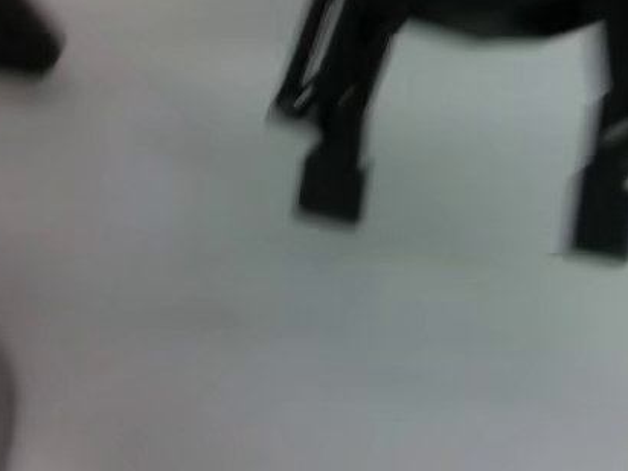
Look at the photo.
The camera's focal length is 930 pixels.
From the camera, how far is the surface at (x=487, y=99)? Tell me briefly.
Its depth is about 15.4 inches.
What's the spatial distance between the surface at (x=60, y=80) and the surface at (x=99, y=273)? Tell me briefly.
They're about 4.0 inches apart.
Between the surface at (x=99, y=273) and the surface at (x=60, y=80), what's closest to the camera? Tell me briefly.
The surface at (x=99, y=273), by the look of it.
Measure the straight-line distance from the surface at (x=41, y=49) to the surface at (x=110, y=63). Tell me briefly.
About 1.9 inches, straight-line.
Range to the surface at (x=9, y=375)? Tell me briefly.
Maybe 12.6 inches.
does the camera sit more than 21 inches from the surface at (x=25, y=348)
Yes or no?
No.
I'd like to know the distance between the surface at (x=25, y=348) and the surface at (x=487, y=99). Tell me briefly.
~8.2 inches
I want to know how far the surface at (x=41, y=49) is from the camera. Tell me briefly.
The camera is 14.5 inches from the surface at (x=41, y=49).
